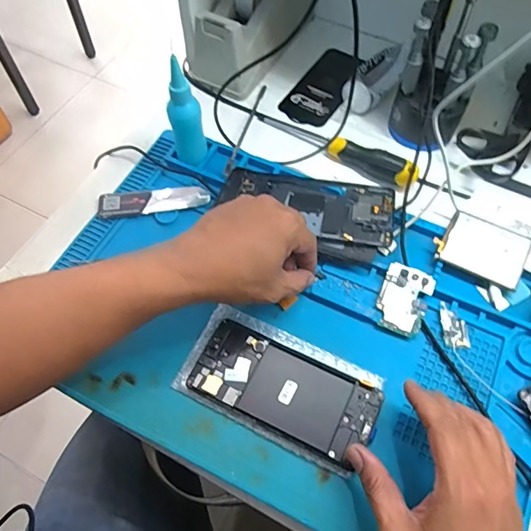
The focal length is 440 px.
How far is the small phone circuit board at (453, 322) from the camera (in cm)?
41.7
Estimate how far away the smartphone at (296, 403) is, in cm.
38.2
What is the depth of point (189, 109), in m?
0.445
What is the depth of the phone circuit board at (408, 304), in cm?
42.0
